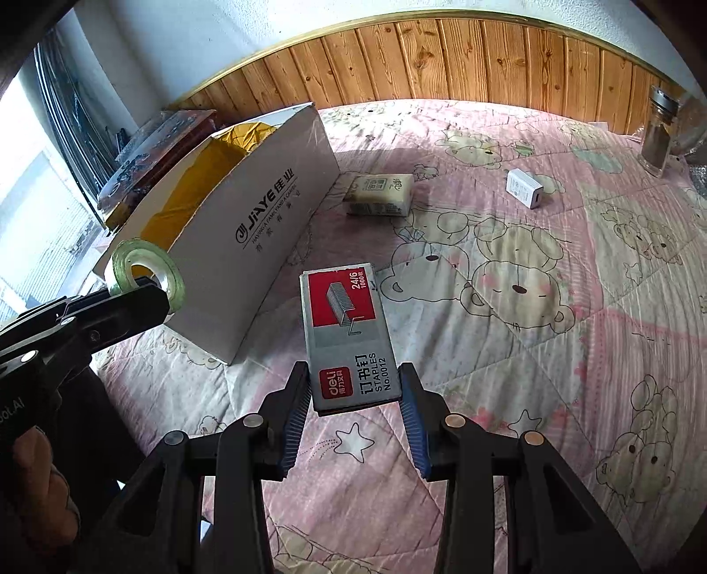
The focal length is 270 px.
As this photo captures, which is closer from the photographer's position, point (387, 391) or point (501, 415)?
point (387, 391)

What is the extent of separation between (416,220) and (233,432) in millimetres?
263

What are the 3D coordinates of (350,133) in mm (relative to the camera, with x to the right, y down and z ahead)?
(-6, -309, 438)

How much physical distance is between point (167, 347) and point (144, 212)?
0.657ft

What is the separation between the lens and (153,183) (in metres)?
0.52

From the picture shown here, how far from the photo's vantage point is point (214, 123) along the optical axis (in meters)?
0.57

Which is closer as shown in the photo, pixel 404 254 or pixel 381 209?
pixel 404 254

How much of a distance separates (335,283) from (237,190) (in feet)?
0.48

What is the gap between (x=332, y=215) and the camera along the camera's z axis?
0.32 metres

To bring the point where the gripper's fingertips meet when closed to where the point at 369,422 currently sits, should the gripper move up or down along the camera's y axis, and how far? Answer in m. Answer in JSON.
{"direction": "down", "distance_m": 0.052}

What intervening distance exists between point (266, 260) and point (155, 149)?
0.74 meters

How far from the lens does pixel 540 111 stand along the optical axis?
0.37 meters

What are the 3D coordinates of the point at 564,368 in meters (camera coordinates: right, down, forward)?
(0.162, 0.052, 0.157)

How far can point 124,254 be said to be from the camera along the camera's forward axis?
0.10 m

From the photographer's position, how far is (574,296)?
0.596 ft

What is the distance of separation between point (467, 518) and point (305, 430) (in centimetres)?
17.0

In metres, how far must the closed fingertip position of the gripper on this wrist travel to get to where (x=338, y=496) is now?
0.11

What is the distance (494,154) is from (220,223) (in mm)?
362

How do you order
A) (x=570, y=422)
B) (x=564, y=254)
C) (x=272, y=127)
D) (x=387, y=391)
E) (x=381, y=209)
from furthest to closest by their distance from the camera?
(x=272, y=127)
(x=381, y=209)
(x=564, y=254)
(x=570, y=422)
(x=387, y=391)

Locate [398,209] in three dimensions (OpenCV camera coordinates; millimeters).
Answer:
(48, -96, 277)

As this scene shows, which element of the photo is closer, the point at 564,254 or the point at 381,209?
the point at 564,254

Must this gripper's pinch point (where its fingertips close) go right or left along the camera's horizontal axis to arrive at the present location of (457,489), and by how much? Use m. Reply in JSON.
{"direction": "right", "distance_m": 0.023}

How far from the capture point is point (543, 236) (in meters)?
0.22

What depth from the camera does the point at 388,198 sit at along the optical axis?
0.27 meters

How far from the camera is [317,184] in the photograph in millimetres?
317

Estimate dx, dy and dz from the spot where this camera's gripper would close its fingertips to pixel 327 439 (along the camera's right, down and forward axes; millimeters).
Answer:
(-21, 67, 53)

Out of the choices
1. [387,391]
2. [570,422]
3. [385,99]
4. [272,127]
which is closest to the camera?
[387,391]
